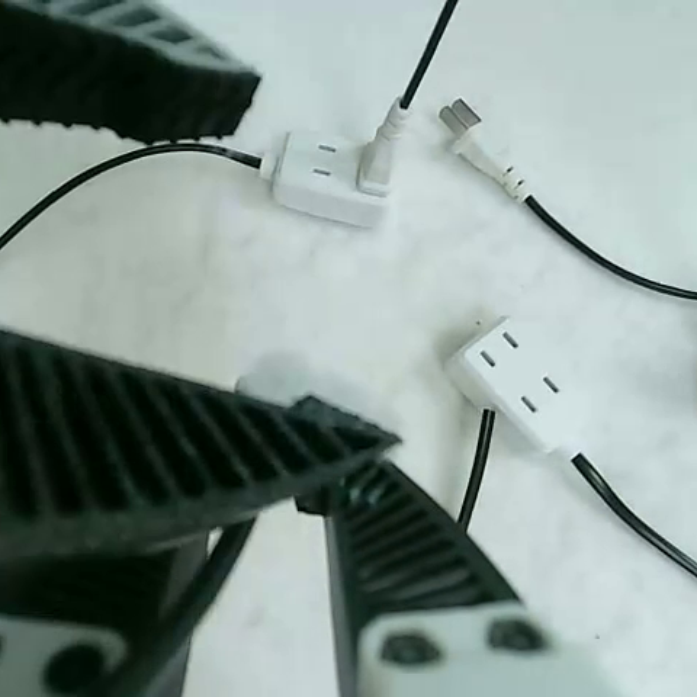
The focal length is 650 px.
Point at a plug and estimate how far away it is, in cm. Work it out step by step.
Location: (475, 145)
Endpoints: (445, 106), (516, 200)
Size in the image = sqrt((516 - 445)^2 + (200 - 106)^2) = 118 px
Actual size: about 5.6 cm
Depth = focal length * actual size / size in the image = 650 * 5.6 / 118 = 30.8 cm
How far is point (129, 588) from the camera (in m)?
0.09
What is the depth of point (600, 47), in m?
0.34
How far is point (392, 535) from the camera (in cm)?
9.8
